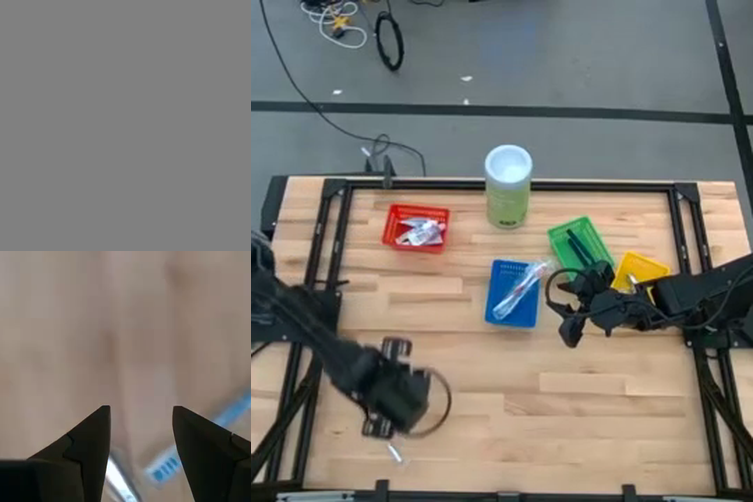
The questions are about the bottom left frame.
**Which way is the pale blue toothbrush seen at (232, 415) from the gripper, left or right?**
right

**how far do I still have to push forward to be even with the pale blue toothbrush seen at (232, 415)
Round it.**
8 cm

